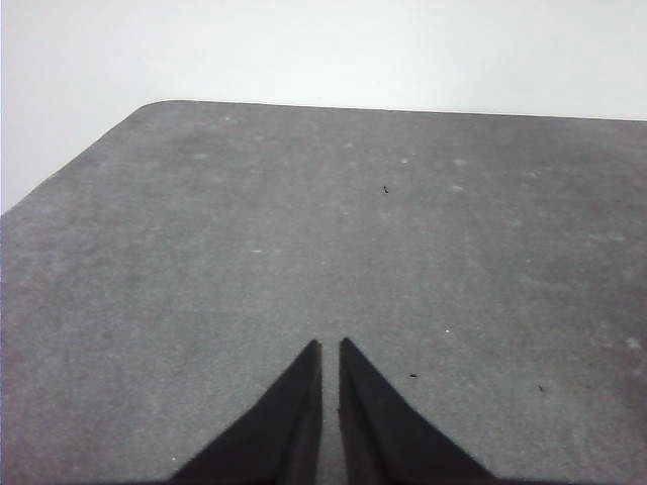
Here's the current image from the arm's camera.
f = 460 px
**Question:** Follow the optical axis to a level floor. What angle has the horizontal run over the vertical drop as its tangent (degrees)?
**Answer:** 57°

